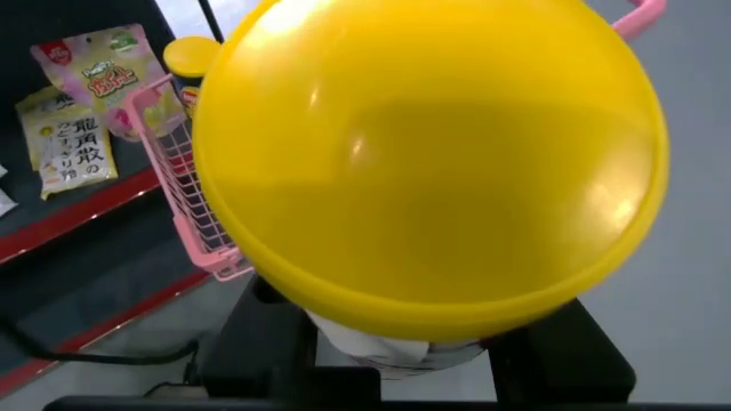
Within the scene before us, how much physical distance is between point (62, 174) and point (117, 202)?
98 mm

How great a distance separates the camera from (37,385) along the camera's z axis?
99.9 centimetres

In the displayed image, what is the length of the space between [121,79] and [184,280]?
579 mm

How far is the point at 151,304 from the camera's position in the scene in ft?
3.336

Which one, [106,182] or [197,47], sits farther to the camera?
[106,182]

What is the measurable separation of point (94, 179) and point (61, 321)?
0.538 metres

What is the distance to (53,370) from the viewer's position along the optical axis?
3.312 feet

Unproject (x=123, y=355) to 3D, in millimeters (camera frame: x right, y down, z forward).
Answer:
(-658, 404, 1026)

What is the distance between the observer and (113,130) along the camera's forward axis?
2.298 feet

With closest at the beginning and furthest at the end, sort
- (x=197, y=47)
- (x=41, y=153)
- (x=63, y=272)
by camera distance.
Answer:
(x=197, y=47) < (x=41, y=153) < (x=63, y=272)

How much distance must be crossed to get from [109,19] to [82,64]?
0.191m

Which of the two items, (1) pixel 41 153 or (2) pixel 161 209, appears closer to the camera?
(1) pixel 41 153

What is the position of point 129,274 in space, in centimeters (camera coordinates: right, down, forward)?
(-63.6, 18.0, 101.5)

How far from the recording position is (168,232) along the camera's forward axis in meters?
1.055

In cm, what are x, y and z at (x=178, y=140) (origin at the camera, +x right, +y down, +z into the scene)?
(-36.0, -13.1, 72.5)

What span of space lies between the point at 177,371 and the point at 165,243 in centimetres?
35.0

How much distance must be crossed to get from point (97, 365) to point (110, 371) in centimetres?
3.9

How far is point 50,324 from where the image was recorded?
0.971m

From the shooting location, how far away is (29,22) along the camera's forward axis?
67.3cm

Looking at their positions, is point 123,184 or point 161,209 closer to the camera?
point 123,184

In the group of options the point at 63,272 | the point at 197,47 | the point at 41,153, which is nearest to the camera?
the point at 197,47

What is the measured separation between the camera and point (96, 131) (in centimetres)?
71.2

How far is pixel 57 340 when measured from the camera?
0.961 m
